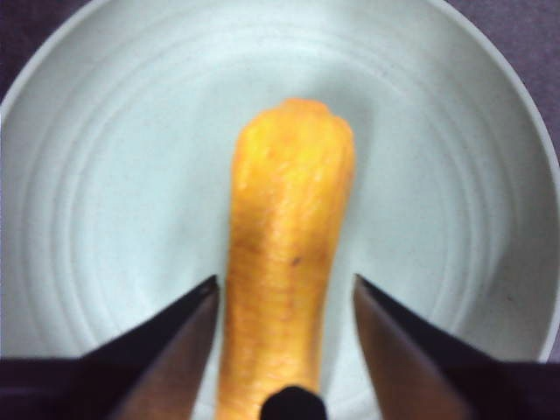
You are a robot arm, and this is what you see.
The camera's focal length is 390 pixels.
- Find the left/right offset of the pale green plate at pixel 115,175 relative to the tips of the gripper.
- Centering the tool tip on the pale green plate at pixel 115,175 calls for a sideways translation of 2.6 inches left.
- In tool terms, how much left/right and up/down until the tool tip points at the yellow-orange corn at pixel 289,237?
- In the wrist camera view, aligning the jaws with the yellow-orange corn at pixel 289,237 takes a move of 0.0 inches right and 0.8 inches up.
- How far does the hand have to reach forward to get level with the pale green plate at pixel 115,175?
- Moving straight along its axis, the tool tip reaches the level of the pale green plate at pixel 115,175 after 1.3 inches.
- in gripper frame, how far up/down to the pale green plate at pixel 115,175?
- The up/down move of the end effector in its own frame that lines it up with the pale green plate at pixel 115,175 is 1.1 inches up.
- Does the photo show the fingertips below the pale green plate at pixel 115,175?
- Yes.
